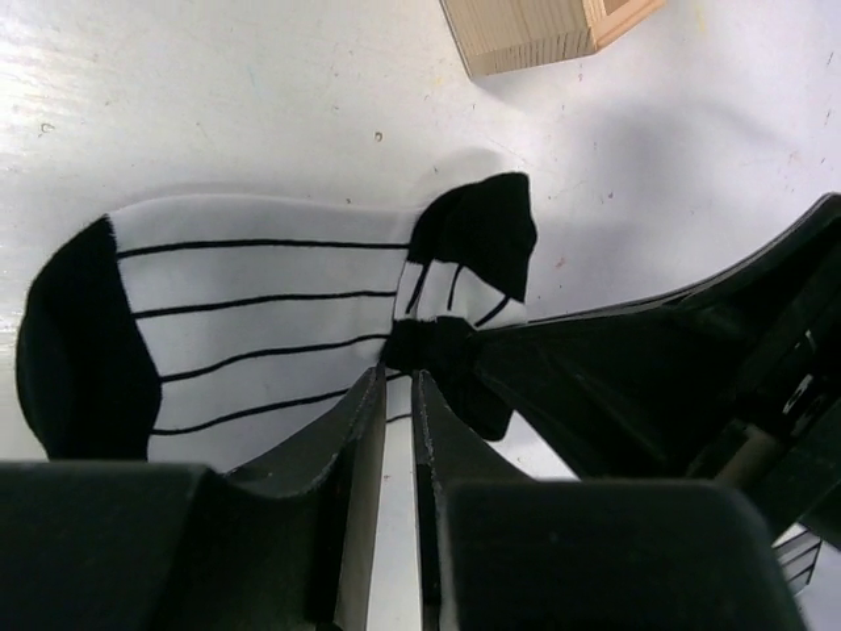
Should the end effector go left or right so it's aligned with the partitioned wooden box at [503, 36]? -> Right
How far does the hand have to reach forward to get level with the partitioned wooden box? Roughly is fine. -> 3 inches
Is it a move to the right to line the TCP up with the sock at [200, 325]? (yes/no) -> No
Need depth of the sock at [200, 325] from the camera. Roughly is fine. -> 6 inches
